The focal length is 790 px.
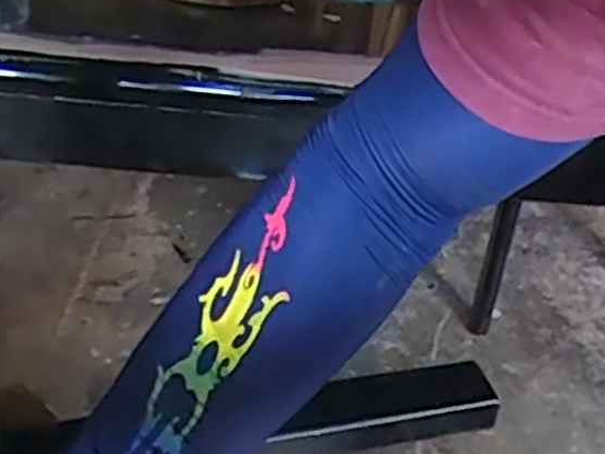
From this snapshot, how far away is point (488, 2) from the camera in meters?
0.286

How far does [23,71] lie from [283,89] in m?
0.193

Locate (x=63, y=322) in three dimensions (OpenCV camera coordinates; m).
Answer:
(-0.432, 0.172, 1.448)

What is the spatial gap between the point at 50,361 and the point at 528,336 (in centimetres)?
89.0

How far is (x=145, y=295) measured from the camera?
153.3 centimetres

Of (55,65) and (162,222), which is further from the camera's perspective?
(162,222)

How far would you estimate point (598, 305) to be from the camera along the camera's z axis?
1.627 metres

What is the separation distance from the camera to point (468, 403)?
593mm

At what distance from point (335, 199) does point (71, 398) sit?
114.5 centimetres

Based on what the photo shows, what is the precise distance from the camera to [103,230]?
169.2 centimetres

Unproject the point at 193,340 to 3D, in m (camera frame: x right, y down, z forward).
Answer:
(-0.047, 0.049, 0.346)

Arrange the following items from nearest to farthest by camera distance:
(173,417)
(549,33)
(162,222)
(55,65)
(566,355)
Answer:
(549,33)
(173,417)
(55,65)
(566,355)
(162,222)

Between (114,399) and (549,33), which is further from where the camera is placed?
(114,399)

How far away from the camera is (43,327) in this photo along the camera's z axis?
1465 millimetres

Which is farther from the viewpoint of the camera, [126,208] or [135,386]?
[126,208]

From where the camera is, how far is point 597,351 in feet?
4.910

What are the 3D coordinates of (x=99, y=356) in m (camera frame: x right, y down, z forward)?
(-0.349, 0.223, 1.381)

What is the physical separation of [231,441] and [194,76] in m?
0.313

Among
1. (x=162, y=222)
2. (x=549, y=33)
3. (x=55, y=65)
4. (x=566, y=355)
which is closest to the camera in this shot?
(x=549, y=33)

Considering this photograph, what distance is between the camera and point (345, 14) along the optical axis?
2.353 ft

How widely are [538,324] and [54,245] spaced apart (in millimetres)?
981

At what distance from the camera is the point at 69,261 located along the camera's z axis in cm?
160.6

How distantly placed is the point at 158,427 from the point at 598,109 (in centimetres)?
21.8
